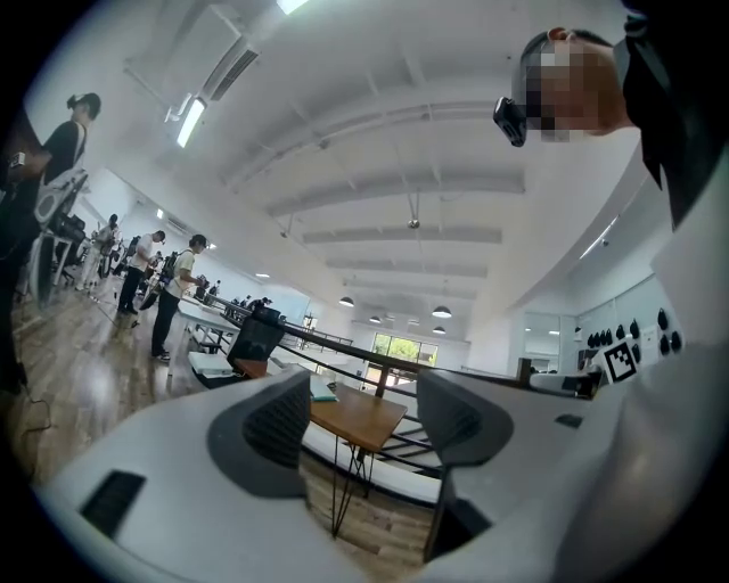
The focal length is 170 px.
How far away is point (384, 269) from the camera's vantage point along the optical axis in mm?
5346

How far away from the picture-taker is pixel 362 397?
38.96 inches

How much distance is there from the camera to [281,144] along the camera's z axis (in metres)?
2.004

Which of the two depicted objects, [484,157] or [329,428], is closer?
[329,428]

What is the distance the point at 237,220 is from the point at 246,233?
0.410 metres

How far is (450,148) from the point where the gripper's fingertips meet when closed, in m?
2.850

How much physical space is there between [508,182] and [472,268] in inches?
112.75

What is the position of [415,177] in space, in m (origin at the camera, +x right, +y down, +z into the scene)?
(0.820, -1.812, 2.442)

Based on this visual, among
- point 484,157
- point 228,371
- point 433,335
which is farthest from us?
point 433,335

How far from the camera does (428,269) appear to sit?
4864 millimetres

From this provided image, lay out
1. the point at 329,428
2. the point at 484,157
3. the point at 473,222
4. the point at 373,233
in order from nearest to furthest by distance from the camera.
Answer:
the point at 329,428 < the point at 484,157 < the point at 473,222 < the point at 373,233

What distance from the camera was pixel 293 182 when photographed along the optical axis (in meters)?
2.984

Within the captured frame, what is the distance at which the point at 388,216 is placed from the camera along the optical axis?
356.5cm

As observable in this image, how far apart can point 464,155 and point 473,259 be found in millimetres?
2834

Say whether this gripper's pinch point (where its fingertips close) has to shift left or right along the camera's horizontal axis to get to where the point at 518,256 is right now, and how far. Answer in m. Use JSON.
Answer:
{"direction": "right", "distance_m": 2.605}

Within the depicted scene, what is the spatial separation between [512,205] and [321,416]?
379.7 cm

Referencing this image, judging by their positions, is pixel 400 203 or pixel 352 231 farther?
pixel 352 231

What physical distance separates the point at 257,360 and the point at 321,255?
4865 mm

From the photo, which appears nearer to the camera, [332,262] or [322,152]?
[322,152]

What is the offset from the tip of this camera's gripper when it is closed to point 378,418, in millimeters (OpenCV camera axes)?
(60, 583, 607)

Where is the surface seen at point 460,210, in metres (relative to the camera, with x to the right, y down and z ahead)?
(1.813, -1.480, 2.828)

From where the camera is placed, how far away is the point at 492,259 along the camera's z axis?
147.65 inches

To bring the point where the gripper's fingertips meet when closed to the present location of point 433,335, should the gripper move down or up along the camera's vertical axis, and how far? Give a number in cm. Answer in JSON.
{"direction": "down", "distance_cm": 168.7}

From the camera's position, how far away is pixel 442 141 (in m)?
1.754

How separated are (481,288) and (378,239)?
3565 mm

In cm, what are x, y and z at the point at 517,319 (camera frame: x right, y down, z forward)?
(314.2, 64.2, 280.5)

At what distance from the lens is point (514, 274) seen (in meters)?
2.447
